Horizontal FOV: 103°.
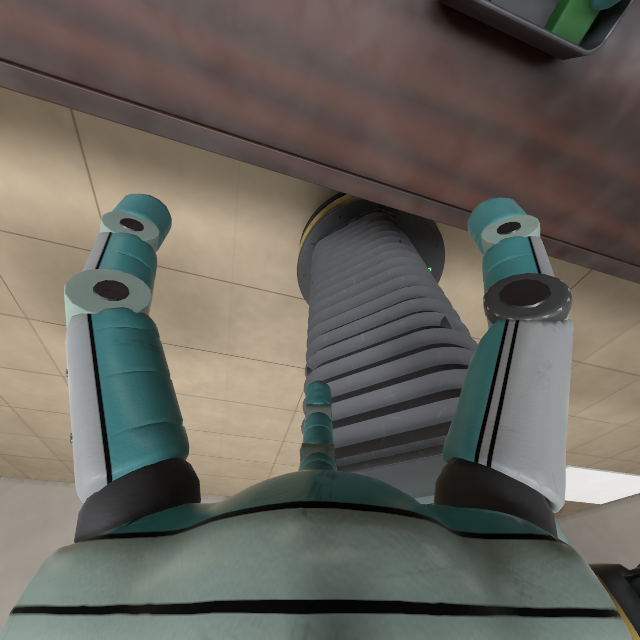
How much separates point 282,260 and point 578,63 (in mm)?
1052

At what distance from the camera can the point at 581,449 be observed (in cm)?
248.2

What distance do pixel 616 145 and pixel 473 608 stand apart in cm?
41.2

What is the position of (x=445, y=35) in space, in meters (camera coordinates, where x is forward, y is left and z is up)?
(0.205, -0.101, 0.229)

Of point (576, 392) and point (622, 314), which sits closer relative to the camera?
point (622, 314)

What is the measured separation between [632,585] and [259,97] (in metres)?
0.581

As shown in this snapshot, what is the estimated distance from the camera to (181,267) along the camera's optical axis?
1.214m

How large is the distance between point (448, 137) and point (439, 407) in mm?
282

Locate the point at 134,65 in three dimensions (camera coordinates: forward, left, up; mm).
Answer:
(217, 158, 217)

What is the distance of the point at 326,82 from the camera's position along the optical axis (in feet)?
0.731

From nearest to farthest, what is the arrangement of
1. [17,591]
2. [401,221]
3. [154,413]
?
[154,413] < [401,221] < [17,591]

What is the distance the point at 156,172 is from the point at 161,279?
0.495m

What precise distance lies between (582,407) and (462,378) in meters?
2.600

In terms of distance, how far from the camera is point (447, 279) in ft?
4.101

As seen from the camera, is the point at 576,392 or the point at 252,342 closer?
the point at 252,342

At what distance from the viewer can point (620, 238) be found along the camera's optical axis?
31.3cm

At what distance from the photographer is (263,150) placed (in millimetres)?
252

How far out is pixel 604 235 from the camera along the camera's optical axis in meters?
0.310

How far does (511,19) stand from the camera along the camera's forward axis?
0.180 m

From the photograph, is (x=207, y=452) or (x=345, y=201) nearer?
(x=345, y=201)

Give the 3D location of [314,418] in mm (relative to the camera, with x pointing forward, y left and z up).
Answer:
(153, 3, -59)

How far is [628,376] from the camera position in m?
1.739

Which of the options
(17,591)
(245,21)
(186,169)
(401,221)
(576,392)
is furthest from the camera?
(17,591)
